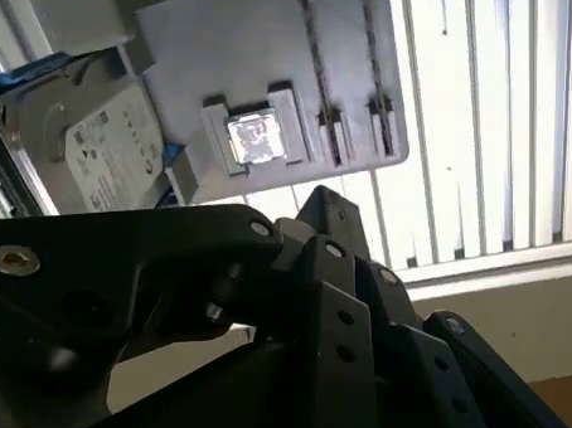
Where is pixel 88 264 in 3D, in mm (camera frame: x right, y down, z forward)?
(-31, 8, 79)

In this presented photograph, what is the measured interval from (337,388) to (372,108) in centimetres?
29.3

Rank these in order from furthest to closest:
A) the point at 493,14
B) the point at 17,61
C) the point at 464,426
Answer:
the point at 17,61 → the point at 493,14 → the point at 464,426

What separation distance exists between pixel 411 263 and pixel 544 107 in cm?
15.8

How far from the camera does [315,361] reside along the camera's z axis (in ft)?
0.247

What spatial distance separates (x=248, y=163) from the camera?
36.2 centimetres

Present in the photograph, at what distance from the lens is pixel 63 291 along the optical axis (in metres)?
0.072

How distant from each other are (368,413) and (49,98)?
0.760 ft

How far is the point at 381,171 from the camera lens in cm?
37.8

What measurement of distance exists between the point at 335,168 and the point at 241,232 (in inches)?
10.55

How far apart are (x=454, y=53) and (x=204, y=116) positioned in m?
0.175

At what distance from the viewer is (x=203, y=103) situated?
1.158 ft

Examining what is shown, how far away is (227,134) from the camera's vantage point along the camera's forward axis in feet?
1.158

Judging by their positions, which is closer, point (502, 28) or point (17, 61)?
point (502, 28)

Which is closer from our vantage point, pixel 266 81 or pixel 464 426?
pixel 464 426

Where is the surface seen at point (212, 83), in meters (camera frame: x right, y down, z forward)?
(-0.050, -0.089, 0.346)

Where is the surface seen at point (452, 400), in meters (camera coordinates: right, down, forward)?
(0.028, 0.031, 0.081)

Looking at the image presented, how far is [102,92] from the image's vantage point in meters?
0.293

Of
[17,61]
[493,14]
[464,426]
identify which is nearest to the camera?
[464,426]

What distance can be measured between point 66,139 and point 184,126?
118 mm

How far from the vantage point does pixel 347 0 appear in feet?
1.030

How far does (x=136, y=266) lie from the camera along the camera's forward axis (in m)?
0.084
